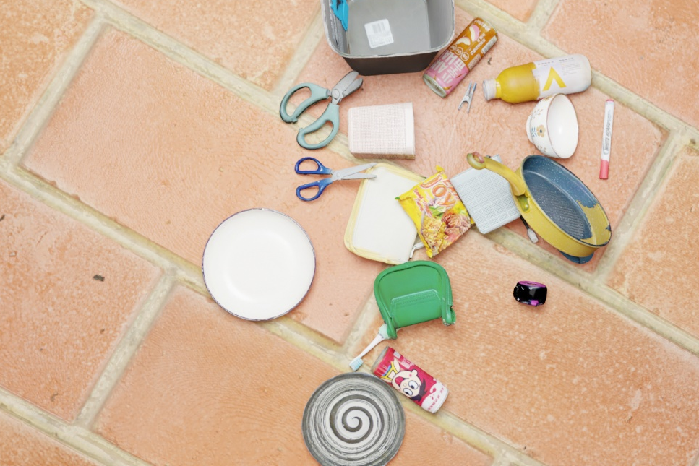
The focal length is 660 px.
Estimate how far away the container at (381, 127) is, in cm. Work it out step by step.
Opposite edges: (348, 130), (414, 130)
True span across the view ≈ 11.4 cm
Span in the image = 414 - 348 = 66 px
Depth = focal length × true span / span in the image = 660 × 11.4 / 66 = 114.0 cm
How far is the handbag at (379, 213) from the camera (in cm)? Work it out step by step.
Opposite edges: (396, 166), (372, 260)
True span across the view ≈ 17.0 cm
Span in the image = √((396 - 372)² + (260 - 166)²) = 97 px
Depth = focal length × true span / span in the image = 660 × 17.0 / 97 = 115.7 cm
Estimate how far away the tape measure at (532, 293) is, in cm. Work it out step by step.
Opposite edges: (512, 293), (547, 293)
True span across the view ≈ 6.0 cm
Span in the image = 547 - 512 = 35 px
Depth = focal length × true span / span in the image = 660 × 6.0 / 35 = 113.1 cm
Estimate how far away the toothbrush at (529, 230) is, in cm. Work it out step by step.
Opposite edges: (494, 156), (536, 243)
True span across the view ≈ 17.4 cm
Span in the image = √((536 - 494)² + (243 - 156)²) = 97 px
Depth = focal length × true span / span in the image = 660 × 17.4 / 97 = 118.4 cm
